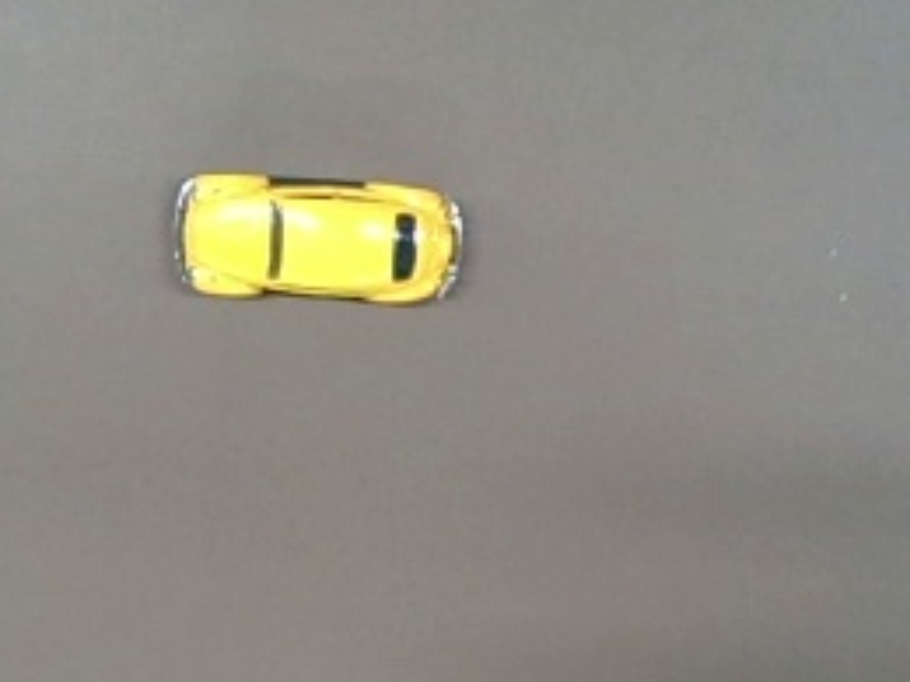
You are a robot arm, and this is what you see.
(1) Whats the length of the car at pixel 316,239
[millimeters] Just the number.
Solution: 110
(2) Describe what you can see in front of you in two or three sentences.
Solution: A small yellow toy car, seen from above, rests on a plain grey surface. The rest of the surface is mostly empty, apart from a couple of tiny pale specks toward the right.
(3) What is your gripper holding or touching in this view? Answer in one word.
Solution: Nothing
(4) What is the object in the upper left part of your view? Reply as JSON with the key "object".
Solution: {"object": "toy car"}
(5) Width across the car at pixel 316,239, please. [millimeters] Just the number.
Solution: 43
